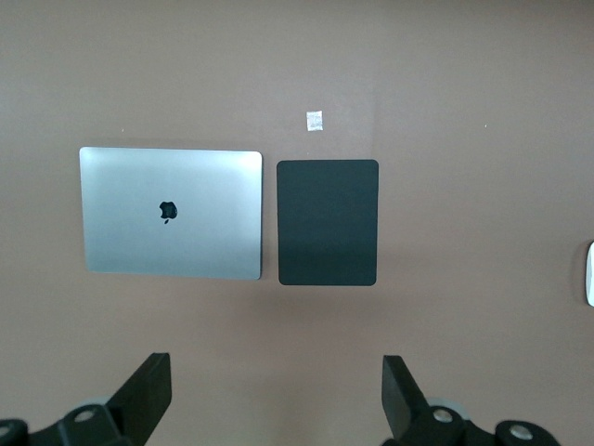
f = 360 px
Query: How far does the camera sit from point [331, 285] (inches)?
Result: 23.9 inches
Query: What's the 3D distance point [398, 87] to point [92, 216] (inches)?
Result: 21.2 inches
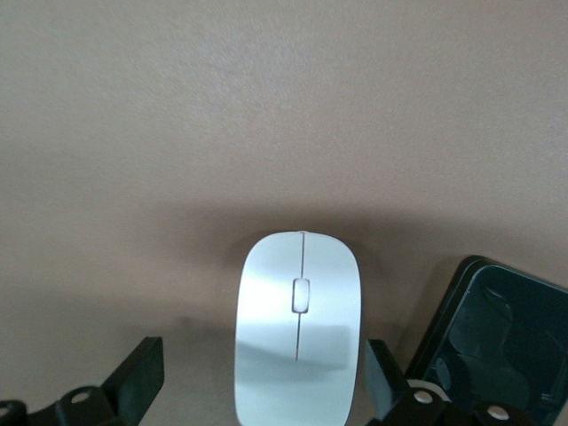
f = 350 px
Query: How far does the camera sit from point [343, 254] (inches)?
Result: 6.0 inches
Query: What's the 3D distance point [414, 343] to point [343, 325] (inches)?
Result: 2.2 inches
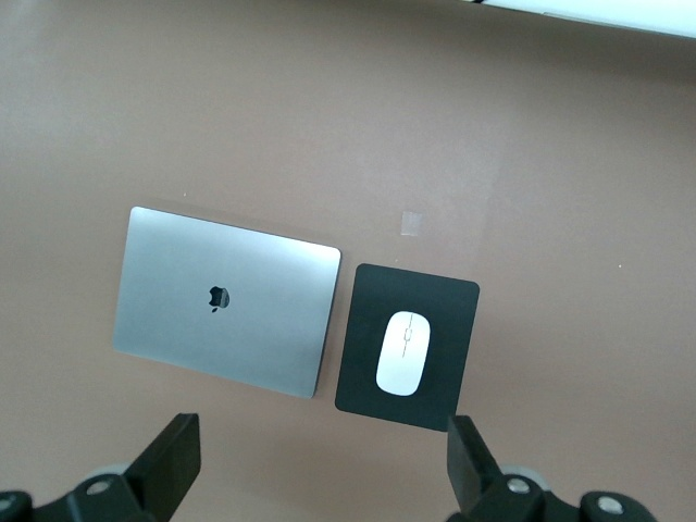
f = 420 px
Query: How far does the camera sit from point [509, 42] (inches)?
Result: 20.0 inches
Query: What's the 3D distance point [507, 235] to point [10, 370] (inches)?
Result: 30.0 inches
